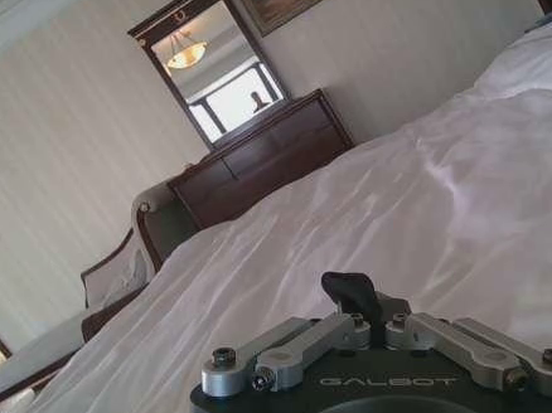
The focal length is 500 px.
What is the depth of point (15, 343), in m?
3.859
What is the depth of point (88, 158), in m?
3.550
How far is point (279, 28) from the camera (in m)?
3.350
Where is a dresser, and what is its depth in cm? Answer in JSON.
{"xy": [300, 136], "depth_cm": 303.5}
